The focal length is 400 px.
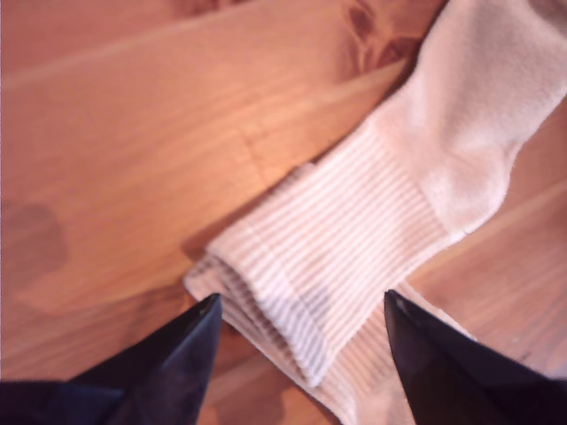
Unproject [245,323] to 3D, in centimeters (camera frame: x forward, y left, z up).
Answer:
(16.2, 1.8, -4.3)

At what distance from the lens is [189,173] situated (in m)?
0.162

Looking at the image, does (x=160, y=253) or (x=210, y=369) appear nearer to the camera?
(x=210, y=369)

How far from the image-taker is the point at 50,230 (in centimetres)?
14.8

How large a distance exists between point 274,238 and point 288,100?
0.209ft

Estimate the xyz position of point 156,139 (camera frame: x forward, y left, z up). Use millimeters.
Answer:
(159, 53, 31)

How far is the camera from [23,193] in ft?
0.477

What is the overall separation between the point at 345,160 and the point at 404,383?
0.289ft

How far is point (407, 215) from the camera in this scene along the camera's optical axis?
170 mm

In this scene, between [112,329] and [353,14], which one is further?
[353,14]

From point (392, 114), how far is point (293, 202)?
0.062m

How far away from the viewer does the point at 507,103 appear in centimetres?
18.9

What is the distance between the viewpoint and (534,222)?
0.704 feet

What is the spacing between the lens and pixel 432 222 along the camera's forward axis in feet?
0.562

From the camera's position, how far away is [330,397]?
17.0 cm

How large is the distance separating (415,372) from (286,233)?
0.224 ft

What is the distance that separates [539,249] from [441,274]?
0.062 metres

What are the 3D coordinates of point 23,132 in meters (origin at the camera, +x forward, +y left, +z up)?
(0.145, 0.096, 0.031)

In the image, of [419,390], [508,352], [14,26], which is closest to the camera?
[419,390]

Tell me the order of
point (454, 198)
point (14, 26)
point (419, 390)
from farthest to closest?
1. point (454, 198)
2. point (14, 26)
3. point (419, 390)

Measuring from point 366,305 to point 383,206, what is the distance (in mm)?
43

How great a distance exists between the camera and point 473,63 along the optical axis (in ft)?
0.618

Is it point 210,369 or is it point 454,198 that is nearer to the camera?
point 210,369
